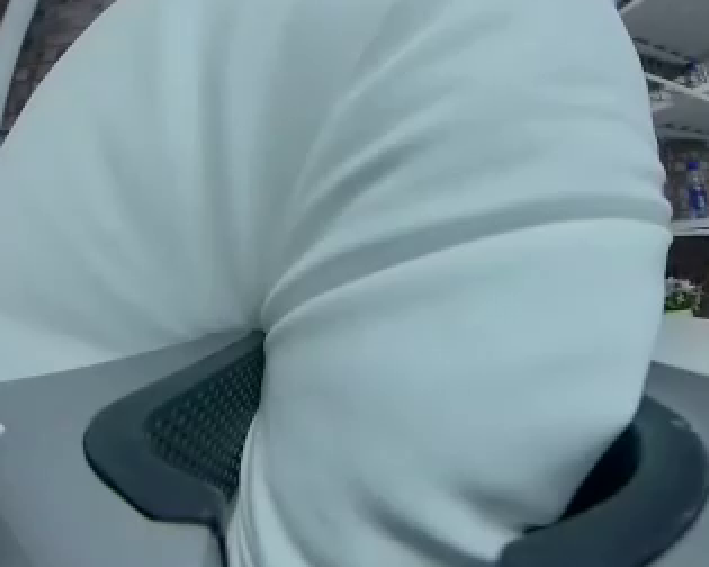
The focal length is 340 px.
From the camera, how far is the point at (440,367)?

7.0 cm

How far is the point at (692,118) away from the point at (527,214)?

165.3 cm

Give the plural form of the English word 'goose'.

Geese

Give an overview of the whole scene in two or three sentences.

A pale, folded fabric item fills most of the view, bulging upward between dark parts of what looks like a gripper. A grey surface lies on both sides near the bottom. Behind it on the right are pale shelves with a bottle and a small plant, and a stone-patterned wall is partly visible.

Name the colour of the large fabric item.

Pale bluish-white

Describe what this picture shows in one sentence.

A large piece of smooth, pale fabric is bunched up close to the camera, with dark gripper parts at the bottom and shelves in the background.

